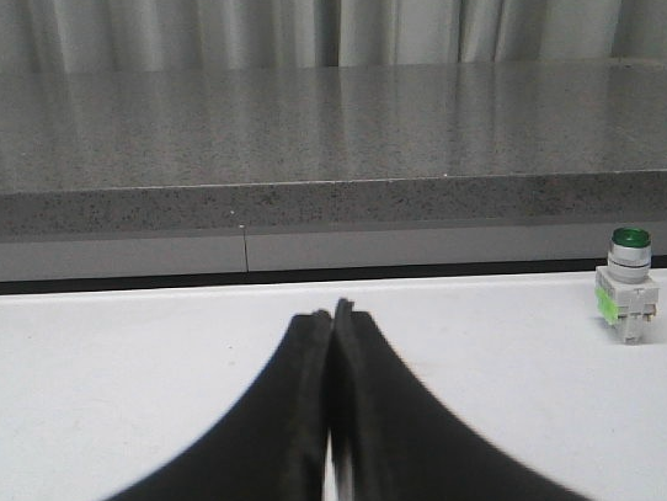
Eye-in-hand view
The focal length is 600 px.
<question>Please estimate how far the surface at (570, 59) lies from the surface at (275, 281). Tell me briefly.</question>
<answer>Around 75 cm, point to point.</answer>
<question>25 cm — is the surface at (531, 140) closer than that to the camera?</question>
<answer>no</answer>
<question>How far into the scene is the surface at (410, 276), counting from the camera? Tell me briefly.</question>
<answer>57 cm or so.</answer>
<question>For the surface at (492, 47) and the surface at (142, 179), whose distance to the camera is larger? Tell me briefly.</question>
<answer>Looks like the surface at (492, 47).</answer>
<question>What is the depth value of the surface at (275, 281)? Tell me briefly.</question>
<answer>Around 56 cm.</answer>
<question>Camera distance of the surface at (570, 59)? Tell me briefly.</question>
<answer>Maybe 103 cm.</answer>
<question>The surface at (602, 320) and the surface at (410, 276): distance? Tell me briefly.</question>
<answer>About 17 cm apart.</answer>
